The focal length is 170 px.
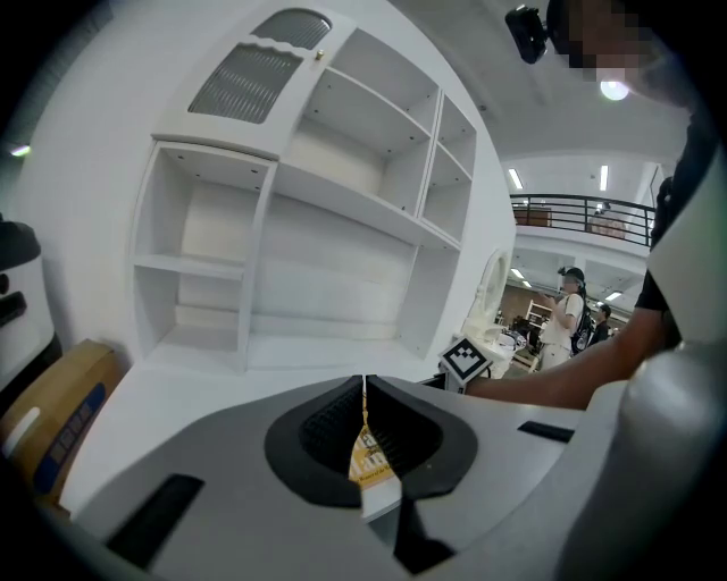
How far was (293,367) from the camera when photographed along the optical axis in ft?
1.51

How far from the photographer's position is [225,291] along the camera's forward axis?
48.3 centimetres

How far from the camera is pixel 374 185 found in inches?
25.70

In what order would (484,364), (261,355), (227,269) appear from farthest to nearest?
(261,355) > (227,269) > (484,364)

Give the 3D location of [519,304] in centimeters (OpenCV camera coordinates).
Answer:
(442.2, 35.7, 382.8)

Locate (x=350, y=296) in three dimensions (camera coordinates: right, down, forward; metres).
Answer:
(-0.050, 0.020, 0.731)

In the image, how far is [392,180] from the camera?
599 mm

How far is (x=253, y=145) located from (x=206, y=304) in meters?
0.50

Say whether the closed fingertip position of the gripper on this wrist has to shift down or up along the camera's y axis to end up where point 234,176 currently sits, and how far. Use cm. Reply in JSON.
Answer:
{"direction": "up", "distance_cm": 35.2}

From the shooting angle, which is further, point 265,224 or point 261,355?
point 265,224

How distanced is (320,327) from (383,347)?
29.7 centimetres

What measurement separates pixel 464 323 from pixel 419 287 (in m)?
0.88

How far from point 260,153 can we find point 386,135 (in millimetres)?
478

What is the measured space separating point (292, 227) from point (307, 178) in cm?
23.3

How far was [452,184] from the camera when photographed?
26.57 inches

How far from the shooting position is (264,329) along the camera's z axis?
57.5 cm

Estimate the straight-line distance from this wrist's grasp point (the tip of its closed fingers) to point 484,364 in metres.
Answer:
0.22

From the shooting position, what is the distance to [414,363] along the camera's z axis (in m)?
0.68

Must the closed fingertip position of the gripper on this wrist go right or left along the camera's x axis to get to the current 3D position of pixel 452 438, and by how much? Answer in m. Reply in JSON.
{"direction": "right", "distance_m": 0.021}

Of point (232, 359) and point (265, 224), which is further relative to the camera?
point (265, 224)

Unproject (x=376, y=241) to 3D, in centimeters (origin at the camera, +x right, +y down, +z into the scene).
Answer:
(6.3, -22.3, 73.0)

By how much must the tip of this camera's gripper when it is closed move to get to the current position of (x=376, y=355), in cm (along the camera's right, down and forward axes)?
(5.1, 20.8, 56.6)

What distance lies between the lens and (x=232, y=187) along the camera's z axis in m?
0.41

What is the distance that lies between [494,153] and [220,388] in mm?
2327

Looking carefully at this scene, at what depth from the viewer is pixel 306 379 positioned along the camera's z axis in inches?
16.84

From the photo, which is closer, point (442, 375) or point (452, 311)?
point (442, 375)

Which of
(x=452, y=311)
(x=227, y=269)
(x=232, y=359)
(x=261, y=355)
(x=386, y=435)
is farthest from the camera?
(x=452, y=311)
